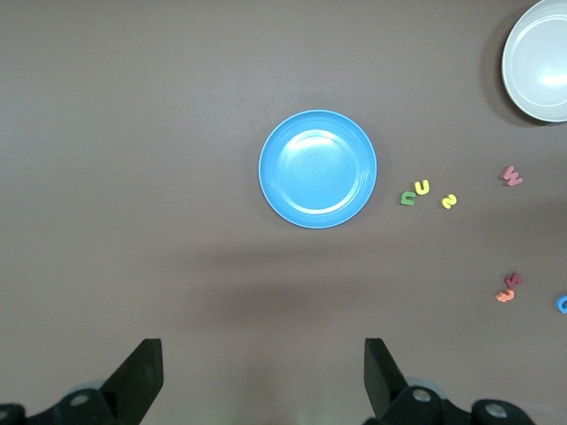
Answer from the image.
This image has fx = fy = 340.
Operator: Looking at the empty blue plate at (318, 169), how wide is it? A rough figure will do.
Robot: 20 cm.
Operator: How far from the cream plate at (536, 62) is the empty blue plate at (318, 169)? A rough figure will do.
Robot: 40 cm.
Operator: Give me the depth of the empty blue plate at (318, 169). A rough figure will do.
Robot: 59 cm.
